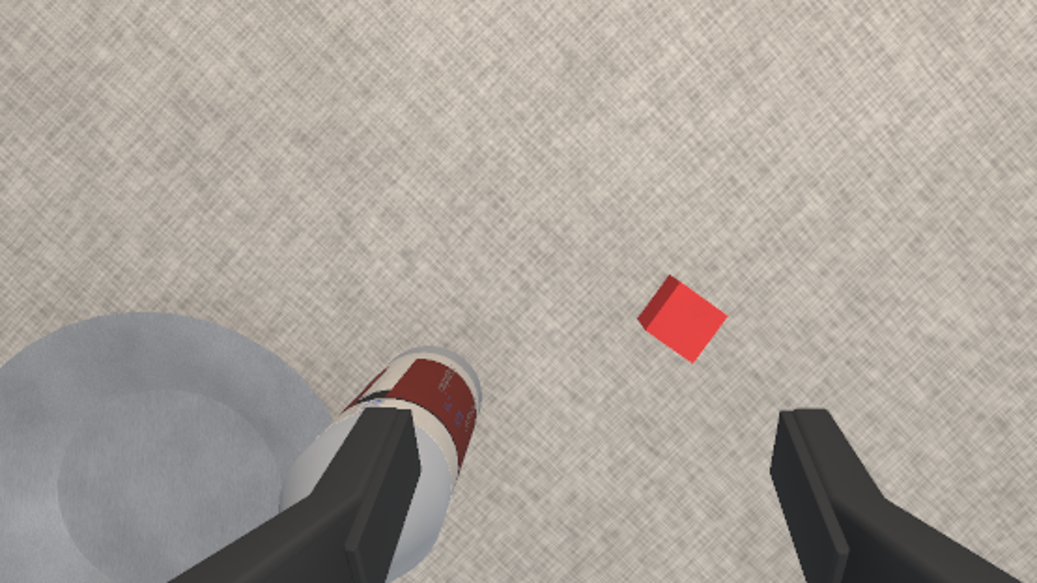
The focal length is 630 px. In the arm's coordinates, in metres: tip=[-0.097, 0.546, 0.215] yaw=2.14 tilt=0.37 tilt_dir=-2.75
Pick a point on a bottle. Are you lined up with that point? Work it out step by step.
Bottle: pixel (441, 441)
Going straight down, the gripper lands at: (564, 276)
Offset right in the image ≈ -0.049 m
Offset up in the image ≈ -0.051 m
Image right, in the arm's axes = (cos(yaw), sin(yaw)) = (cos(2.14), sin(2.14)) = (-0.539, 0.842)
Image up, in the arm's axes = (-sin(yaw), cos(yaw)) = (-0.842, -0.539)
Move = offset right × image right + offset up × image up = -0.049 × (-0.539, 0.842) + (-0.051) × (-0.842, -0.539) = (0.069, -0.014) m
Target = tip + move = (-0.097, 0.546) + (0.069, -0.014) = (-0.028, 0.532) m
Distance to move = √(0.069² + (-0.014)²) = 0.070 m
Lined up (within 0.02 m)? 0.070 ≥ 0.02, so no
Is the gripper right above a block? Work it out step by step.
Block: pixel (681, 318)
Going straight down, the gripper lands at: (564, 276)
Offset right in the image ≈ 0.057 m
Offset up in the image ≈ -0.018 m
Image right, in the arm's axes = (cos(yaw), sin(yaw)) = (cos(2.14), sin(2.14)) = (-0.539, 0.842)
Image up, in the arm's axes = (-sin(yaw), cos(yaw)) = (-0.842, -0.539)
Move = offset right × image right + offset up × image up = 0.057 × (-0.539, 0.842) + (-0.018) × (-0.842, -0.539) = (-0.016, 0.058) m
Target = tip + move = (-0.097, 0.546) + (-0.016, 0.058) = (-0.113, 0.604) m
Distance to move = √((-0.016)² + 0.058²) = 0.060 m
Lined up (within 0.02 m)? 0.060 ≥ 0.02, so no
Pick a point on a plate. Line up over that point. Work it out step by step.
Plate: pixel (129, 464)
Going straight down, the gripper lands at: (564, 276)
Offset right in the image ≈ -0.231 m
Offset up in the image ≈ -0.098 m
Image right, in the arm's axes = (cos(yaw), sin(yaw)) = (cos(2.14), sin(2.14)) = (-0.539, 0.842)
Image up, in the arm's axes = (-sin(yaw), cos(yaw)) = (-0.842, -0.539)
Move = offset right × image right + offset up × image up = -0.231 × (-0.539, 0.842) + (-0.098) × (-0.842, -0.539) = (0.207, -0.142) m
Target = tip + move = (-0.097, 0.546) + (0.207, -0.142) = (0.110, 0.404) m
Distance to move = √(0.207² + (-0.142)²) = 0.251 m
Lined up to begin with (within 0.02 m)? 0.251 ≥ 0.02, so no
